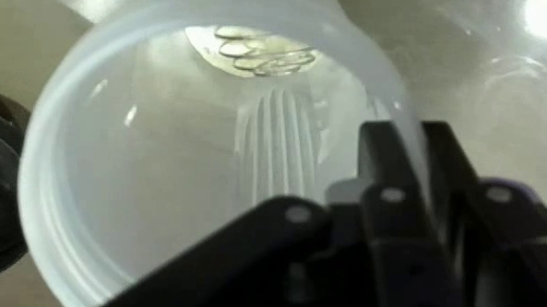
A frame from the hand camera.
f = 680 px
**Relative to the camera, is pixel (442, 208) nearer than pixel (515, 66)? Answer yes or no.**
Yes.

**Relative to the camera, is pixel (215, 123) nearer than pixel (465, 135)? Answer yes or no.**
Yes.

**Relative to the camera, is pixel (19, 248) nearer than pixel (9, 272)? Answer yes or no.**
Yes.

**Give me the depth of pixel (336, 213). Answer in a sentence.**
Pixel (336, 213) sits 13.2cm from the camera.

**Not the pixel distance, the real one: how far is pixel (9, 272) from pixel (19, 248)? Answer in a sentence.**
Between pixel (9, 272) and pixel (19, 248), the distance is 6.8cm.

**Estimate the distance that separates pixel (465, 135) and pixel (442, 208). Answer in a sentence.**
The direct distance between pixel (465, 135) and pixel (442, 208) works out to 25.2cm.

